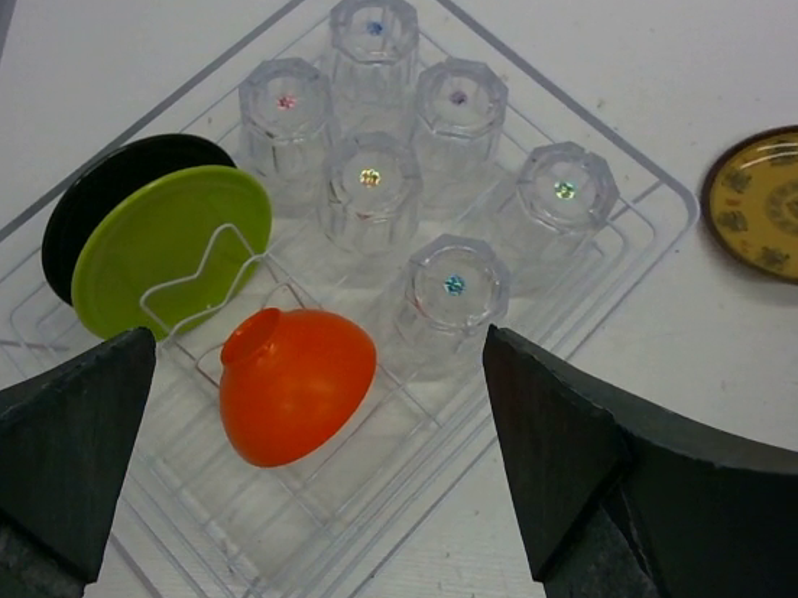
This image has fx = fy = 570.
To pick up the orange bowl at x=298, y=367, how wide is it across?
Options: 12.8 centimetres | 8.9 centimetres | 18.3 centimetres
8.9 centimetres
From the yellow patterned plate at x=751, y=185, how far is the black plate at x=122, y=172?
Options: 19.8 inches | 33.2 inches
19.8 inches
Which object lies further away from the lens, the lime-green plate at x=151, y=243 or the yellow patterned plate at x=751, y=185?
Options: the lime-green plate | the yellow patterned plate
the yellow patterned plate
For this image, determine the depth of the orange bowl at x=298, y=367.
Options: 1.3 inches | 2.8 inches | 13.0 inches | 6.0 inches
13.0 inches
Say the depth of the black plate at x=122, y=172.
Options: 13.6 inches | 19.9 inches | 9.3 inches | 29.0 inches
13.6 inches
